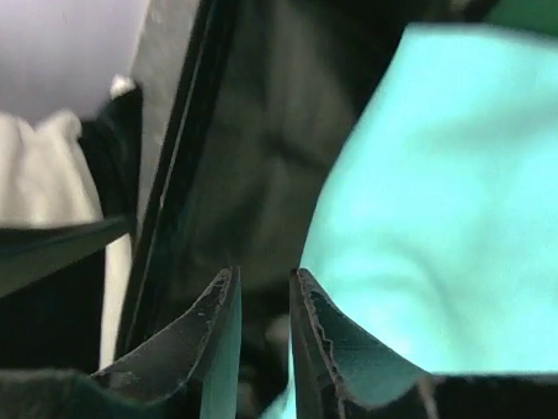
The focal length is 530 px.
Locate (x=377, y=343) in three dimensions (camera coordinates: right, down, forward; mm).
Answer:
(17, 23, 92)

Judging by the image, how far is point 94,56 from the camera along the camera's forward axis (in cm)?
60.0

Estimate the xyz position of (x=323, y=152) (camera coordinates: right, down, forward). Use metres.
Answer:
(0.025, -0.032, 0.298)

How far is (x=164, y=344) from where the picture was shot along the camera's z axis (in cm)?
9.0

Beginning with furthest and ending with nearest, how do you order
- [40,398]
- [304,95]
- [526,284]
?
[304,95]
[526,284]
[40,398]

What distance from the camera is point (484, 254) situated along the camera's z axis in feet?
0.623

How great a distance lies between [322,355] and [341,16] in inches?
8.70

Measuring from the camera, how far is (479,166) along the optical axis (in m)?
0.193

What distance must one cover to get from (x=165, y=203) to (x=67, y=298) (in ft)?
0.827

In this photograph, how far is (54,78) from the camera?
0.584 m

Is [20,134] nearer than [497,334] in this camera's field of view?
No

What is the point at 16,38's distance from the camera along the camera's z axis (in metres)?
0.545

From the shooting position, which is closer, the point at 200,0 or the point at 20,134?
the point at 200,0

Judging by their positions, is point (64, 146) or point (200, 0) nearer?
point (200, 0)

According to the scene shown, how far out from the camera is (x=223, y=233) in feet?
0.981

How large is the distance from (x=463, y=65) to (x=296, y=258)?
154mm

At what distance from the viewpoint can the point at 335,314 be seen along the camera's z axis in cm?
10.6

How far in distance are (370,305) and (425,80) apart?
3.54 inches

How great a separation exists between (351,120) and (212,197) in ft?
0.284

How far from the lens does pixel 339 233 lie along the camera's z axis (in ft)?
0.725

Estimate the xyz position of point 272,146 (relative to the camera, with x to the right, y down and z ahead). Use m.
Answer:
(-0.003, -0.034, 0.291)

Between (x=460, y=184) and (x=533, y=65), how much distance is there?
0.155ft

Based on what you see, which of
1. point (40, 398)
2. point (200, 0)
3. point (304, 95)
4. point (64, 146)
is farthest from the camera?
point (64, 146)
